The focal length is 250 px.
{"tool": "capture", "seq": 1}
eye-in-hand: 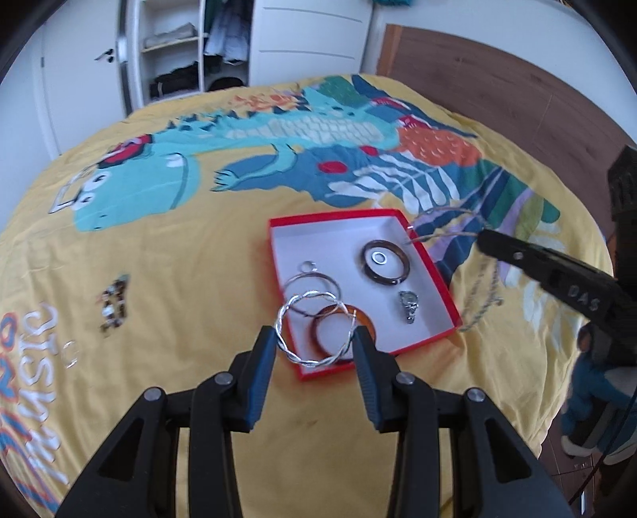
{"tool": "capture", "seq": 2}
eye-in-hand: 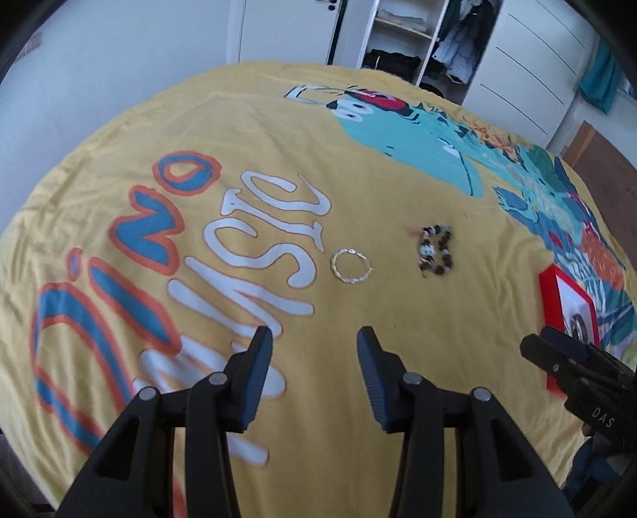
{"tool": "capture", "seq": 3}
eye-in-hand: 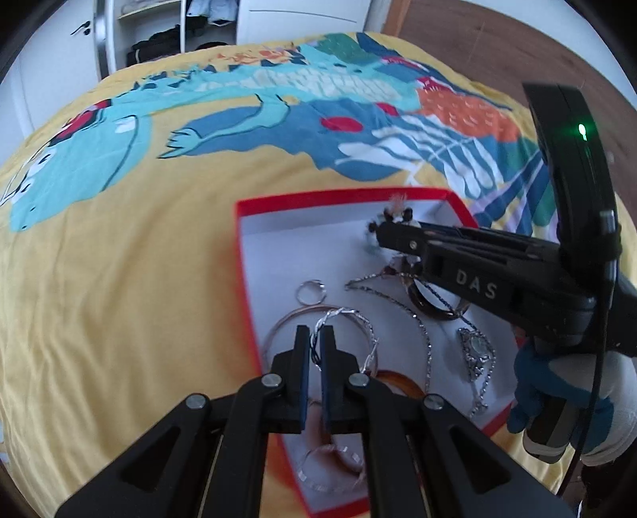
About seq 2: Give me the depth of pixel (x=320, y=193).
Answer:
approximately 278 mm
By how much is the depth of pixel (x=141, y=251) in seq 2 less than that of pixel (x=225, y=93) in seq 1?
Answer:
627 mm
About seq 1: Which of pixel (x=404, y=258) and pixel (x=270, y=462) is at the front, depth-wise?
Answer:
pixel (x=270, y=462)
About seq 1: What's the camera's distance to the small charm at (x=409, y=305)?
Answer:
approximately 293 mm
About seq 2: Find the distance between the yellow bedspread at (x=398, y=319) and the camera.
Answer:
approximately 211 mm
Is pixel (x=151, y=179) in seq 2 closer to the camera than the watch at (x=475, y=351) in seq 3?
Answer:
no
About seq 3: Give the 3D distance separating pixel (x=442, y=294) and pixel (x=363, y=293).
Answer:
approximately 73 mm
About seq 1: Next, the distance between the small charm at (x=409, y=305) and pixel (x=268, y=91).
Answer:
approximately 1044 mm
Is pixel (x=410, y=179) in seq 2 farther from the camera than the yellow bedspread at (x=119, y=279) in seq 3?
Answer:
yes
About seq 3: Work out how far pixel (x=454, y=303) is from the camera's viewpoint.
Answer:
approximately 185 mm
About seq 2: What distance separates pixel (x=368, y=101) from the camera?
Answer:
approximately 528 mm
